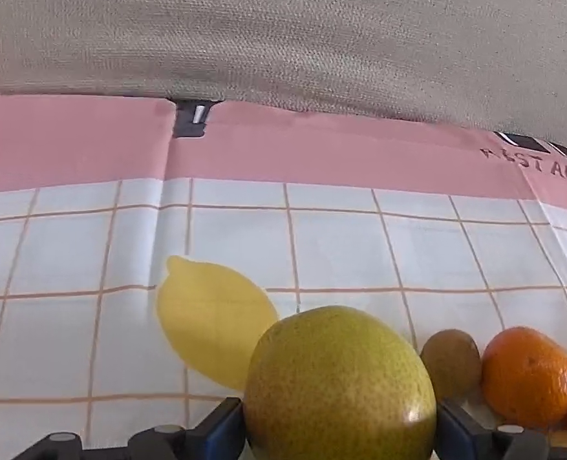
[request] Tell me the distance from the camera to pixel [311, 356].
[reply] approximately 12.4 cm
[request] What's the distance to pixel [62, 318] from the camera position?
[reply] approximately 19.3 cm
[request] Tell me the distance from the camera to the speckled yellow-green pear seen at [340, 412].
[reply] approximately 11.3 cm
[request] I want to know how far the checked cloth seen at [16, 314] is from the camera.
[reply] approximately 19.2 cm
